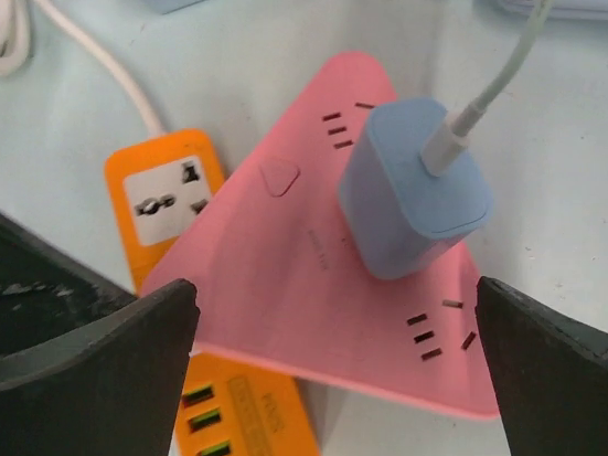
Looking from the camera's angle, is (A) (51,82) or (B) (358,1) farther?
(A) (51,82)

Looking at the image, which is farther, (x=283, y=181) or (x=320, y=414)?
(x=320, y=414)

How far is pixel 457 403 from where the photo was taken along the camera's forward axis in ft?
0.51

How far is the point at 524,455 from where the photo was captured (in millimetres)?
109

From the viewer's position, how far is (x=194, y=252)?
16.6 centimetres

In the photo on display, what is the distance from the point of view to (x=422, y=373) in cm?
15.5

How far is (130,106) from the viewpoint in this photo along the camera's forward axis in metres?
0.28

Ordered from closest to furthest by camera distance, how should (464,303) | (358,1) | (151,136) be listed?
(464,303)
(358,1)
(151,136)

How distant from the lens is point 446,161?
12.4 cm

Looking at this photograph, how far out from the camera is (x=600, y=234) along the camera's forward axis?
0.18 metres

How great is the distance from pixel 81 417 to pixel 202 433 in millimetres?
100

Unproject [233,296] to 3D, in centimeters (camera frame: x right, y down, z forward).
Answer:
(-2.3, 2.3, 16.1)

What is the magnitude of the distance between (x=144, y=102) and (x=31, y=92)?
0.09 metres

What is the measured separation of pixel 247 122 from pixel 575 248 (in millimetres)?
163

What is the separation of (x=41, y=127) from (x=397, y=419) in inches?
10.33

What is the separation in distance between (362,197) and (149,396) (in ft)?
0.27

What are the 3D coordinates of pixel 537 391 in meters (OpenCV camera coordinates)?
(0.052, 0.036, 0.101)

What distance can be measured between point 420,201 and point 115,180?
0.466 ft

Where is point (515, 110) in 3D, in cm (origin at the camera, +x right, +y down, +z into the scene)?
(9.1, -5.0, 19.7)

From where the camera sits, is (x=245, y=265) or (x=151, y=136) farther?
(x=151, y=136)

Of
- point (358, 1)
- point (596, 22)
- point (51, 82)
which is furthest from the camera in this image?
point (51, 82)

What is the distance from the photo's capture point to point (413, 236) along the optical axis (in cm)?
12.8

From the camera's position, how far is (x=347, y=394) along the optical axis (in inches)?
7.98
